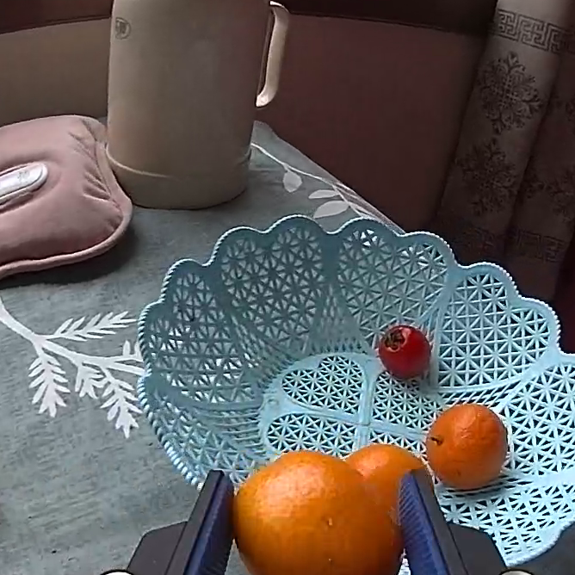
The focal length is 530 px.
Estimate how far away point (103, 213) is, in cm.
32.1
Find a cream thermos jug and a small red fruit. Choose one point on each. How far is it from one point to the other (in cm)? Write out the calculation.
Cream thermos jug: pixel (189, 57), depth ≈ 32.7 cm
Small red fruit: pixel (404, 349), depth ≈ 28.0 cm
Difference across the image ≈ 24.7 cm
Depth difference = 32.7 - 28.0 = 4.7 cm
Total distance = sqrt(difference across the image^2 + depth difference^2) = sqrt(24.7^2 + 4.7^2) = 25.1 cm
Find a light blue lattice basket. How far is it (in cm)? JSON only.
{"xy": [237, 298], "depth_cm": 28.0}
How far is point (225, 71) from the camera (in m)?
0.347
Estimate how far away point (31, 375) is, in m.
0.250
